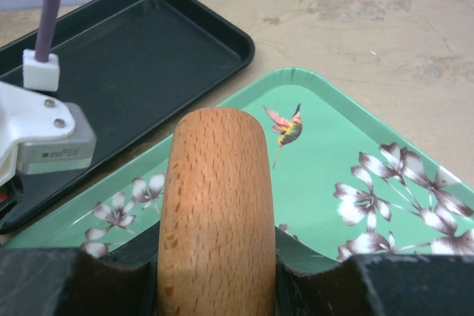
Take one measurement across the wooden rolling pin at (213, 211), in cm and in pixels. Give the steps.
Real span ≈ 3.2 cm
Edges: (162, 211), (273, 211)
Apparent span = 273 − 162 = 111 px
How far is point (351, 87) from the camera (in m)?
0.324
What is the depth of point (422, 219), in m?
0.245
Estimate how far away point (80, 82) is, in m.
0.354
